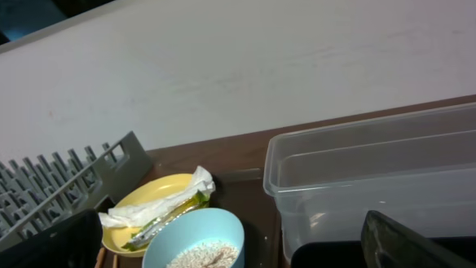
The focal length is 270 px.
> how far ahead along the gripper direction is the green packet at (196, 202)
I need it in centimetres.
24.3
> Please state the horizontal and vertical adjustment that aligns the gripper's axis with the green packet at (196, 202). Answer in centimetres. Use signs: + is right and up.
[-4.8, -17.9]
